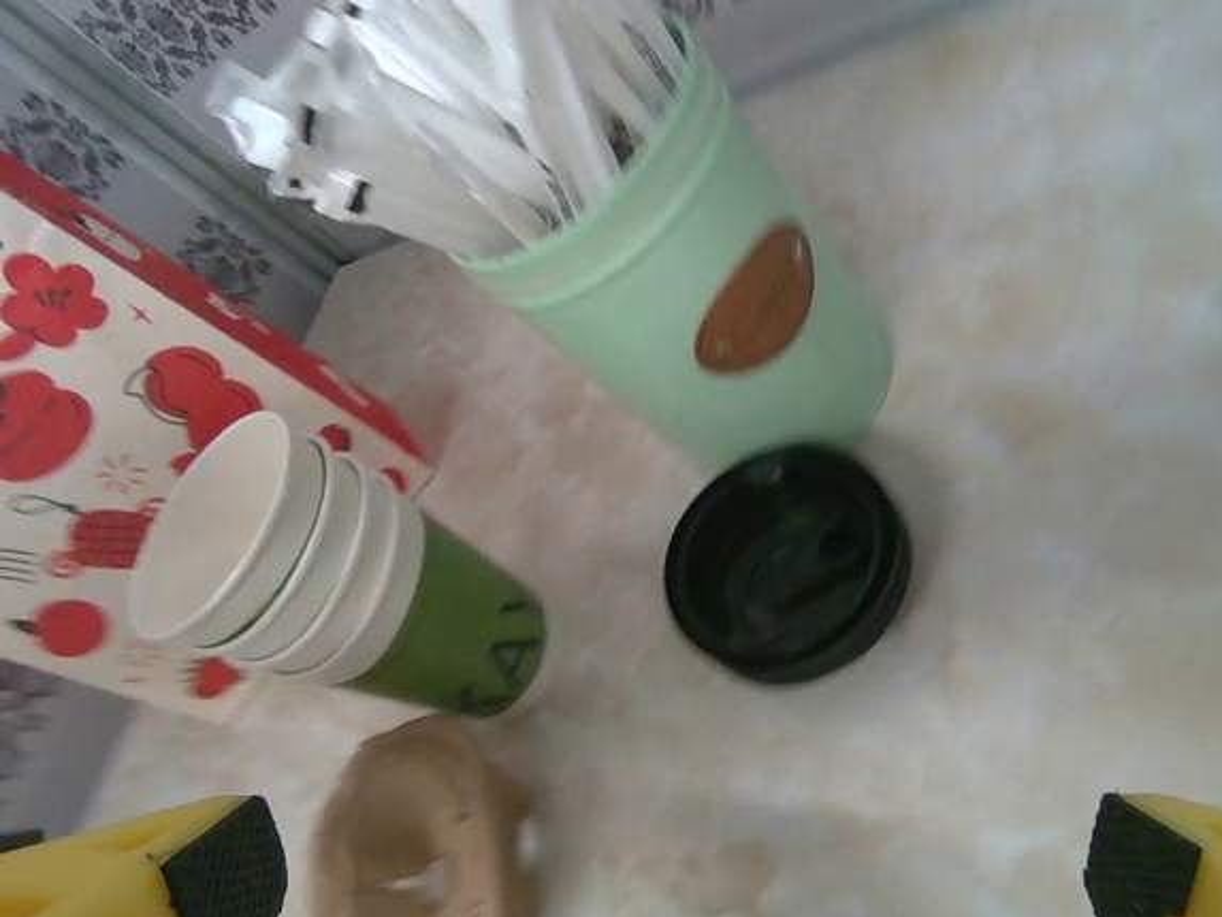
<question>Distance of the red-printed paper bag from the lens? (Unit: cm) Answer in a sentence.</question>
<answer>I'd say 39.5cm.</answer>
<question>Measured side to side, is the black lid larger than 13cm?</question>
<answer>No.</answer>
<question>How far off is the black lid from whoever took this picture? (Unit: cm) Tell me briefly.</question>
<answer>Around 31.5cm.</answer>
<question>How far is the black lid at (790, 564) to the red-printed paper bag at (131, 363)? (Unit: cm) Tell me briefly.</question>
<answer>Roughly 32.6cm in a straight line.</answer>
